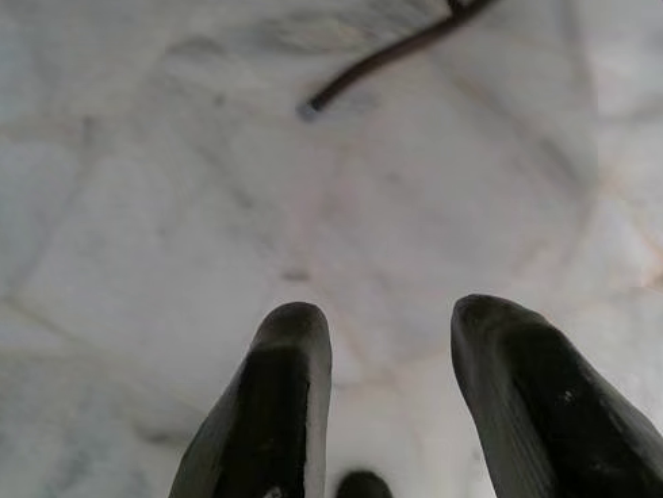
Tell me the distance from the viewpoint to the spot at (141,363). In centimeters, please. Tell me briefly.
The distance between the lens and the spot at (141,363) is 69.4 cm.

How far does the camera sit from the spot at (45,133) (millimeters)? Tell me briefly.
The spot at (45,133) lies at roughly 850 mm from the camera.

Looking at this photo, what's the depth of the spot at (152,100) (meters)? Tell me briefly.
The spot at (152,100) lies at roughly 0.841 m from the camera.

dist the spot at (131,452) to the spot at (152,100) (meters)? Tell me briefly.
The spot at (152,100) lies at a distance from the spot at (131,452) of about 0.508 m.

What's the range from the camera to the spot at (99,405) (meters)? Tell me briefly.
The spot at (99,405) has a depth from the camera of 0.684 m.

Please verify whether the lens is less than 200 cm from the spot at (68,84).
Yes

